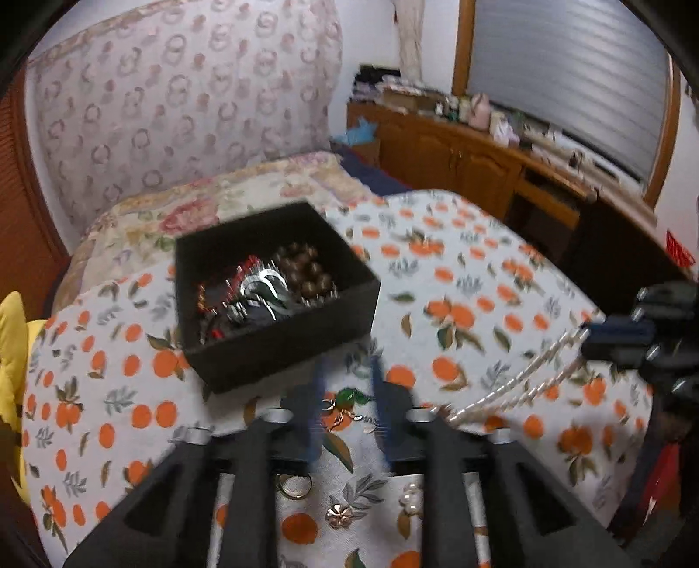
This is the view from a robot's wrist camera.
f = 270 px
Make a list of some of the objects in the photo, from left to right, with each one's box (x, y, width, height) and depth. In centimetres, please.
black box: [175, 202, 205, 191]; 15.4 cm
flower-shaped metal jewelry: [325, 504, 29, 25]; 11.8 cm
blue plastic bag: [332, 117, 46, 29]; 165.5 cm
wooden cabinet: [376, 122, 43, 66]; 162.3 cm
wooden cabinet: [413, 133, 44, 58]; 140.0 cm
wooden cabinet: [455, 145, 66, 75]; 117.5 cm
pink bottle: [468, 94, 23, 38]; 124.0 cm

